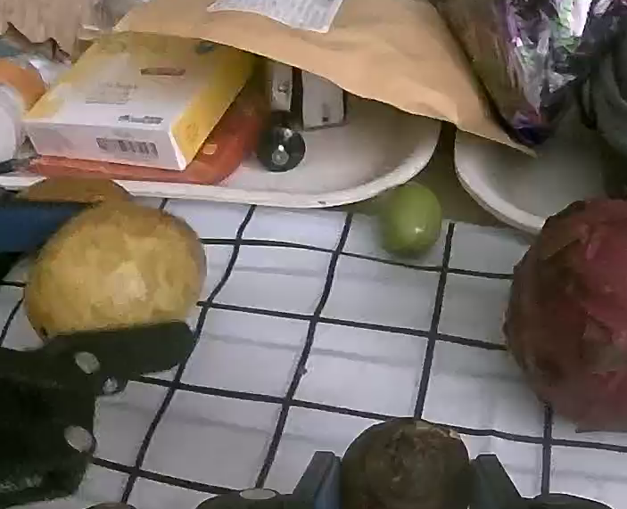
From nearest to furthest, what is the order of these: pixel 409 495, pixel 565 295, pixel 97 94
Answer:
pixel 409 495 < pixel 565 295 < pixel 97 94

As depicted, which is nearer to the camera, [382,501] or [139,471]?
[382,501]

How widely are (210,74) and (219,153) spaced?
0.046 metres

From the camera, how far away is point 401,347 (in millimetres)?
251

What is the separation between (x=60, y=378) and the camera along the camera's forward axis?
0.160 meters

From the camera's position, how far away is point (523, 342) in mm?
208

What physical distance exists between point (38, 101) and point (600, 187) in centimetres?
31.3

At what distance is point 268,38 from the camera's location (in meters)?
0.283

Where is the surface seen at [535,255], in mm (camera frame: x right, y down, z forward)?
(72, 0, 209)

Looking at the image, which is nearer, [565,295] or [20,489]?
[20,489]

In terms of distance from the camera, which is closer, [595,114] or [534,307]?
[534,307]

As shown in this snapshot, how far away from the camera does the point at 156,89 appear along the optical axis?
35.2 cm

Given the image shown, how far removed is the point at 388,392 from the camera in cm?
23.6

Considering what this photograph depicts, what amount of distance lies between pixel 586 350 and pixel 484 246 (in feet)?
0.354

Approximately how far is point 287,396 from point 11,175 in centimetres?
21.7

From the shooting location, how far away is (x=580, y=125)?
30.8 centimetres

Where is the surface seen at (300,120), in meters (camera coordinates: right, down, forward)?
(-0.008, -0.074, 0.367)

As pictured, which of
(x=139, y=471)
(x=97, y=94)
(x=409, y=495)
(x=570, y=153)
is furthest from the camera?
(x=97, y=94)

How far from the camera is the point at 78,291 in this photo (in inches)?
7.54

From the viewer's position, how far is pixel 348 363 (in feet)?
0.813

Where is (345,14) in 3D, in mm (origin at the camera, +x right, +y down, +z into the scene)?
(13, -119, 318)

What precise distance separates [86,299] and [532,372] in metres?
0.142

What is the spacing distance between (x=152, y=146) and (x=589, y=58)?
0.721 feet
